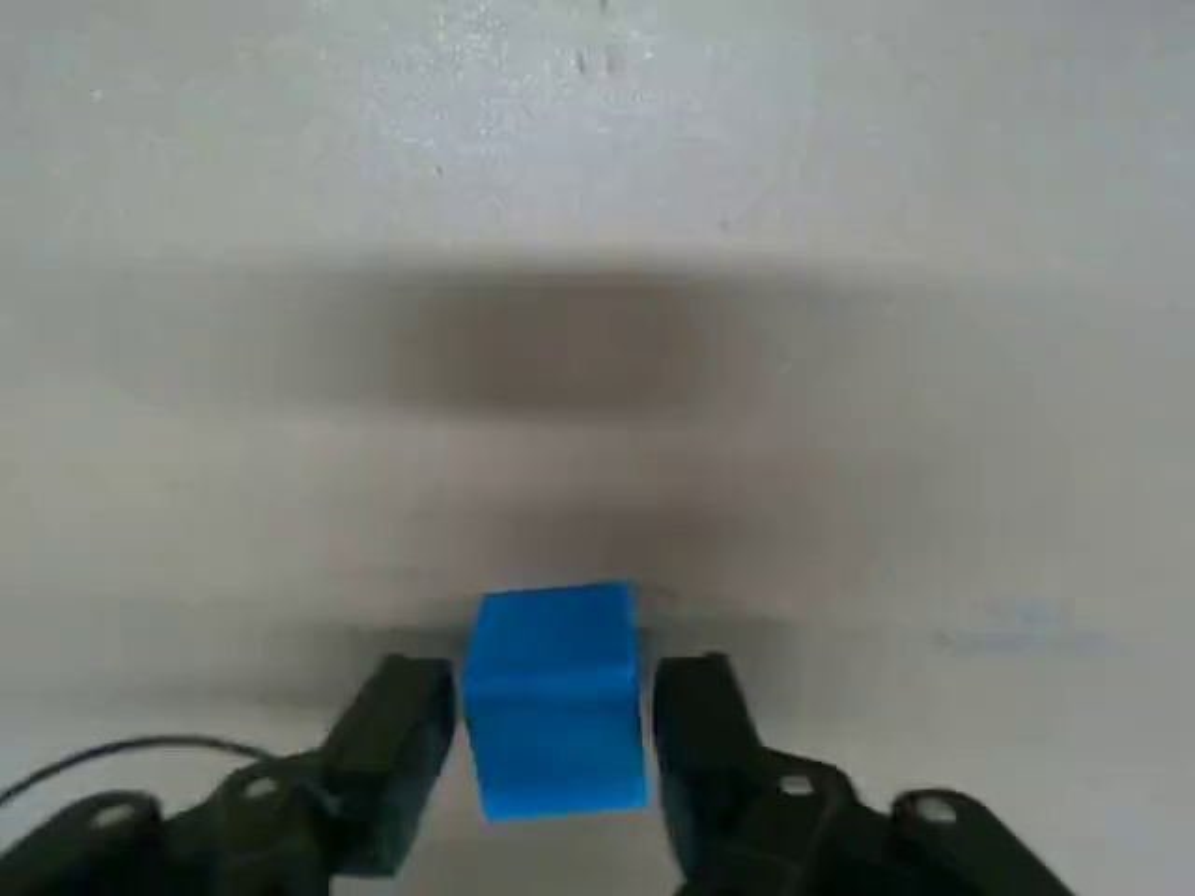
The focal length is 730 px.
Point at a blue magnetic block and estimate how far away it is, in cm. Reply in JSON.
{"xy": [553, 702], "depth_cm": 13.4}
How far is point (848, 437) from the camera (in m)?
0.158
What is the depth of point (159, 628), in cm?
17.1
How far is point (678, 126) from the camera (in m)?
0.138
